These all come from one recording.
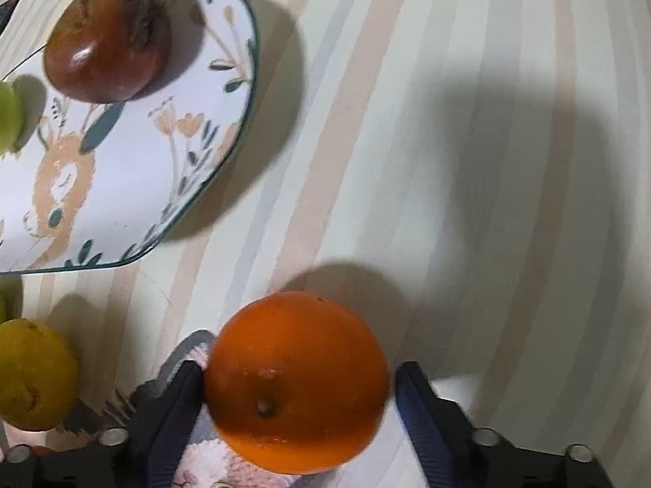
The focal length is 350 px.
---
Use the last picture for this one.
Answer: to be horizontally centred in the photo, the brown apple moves right.
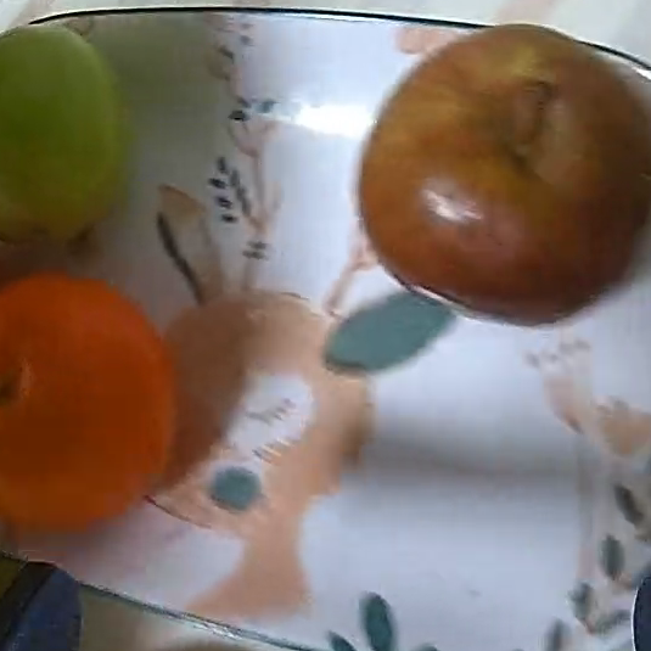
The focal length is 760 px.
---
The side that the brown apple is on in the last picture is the right.
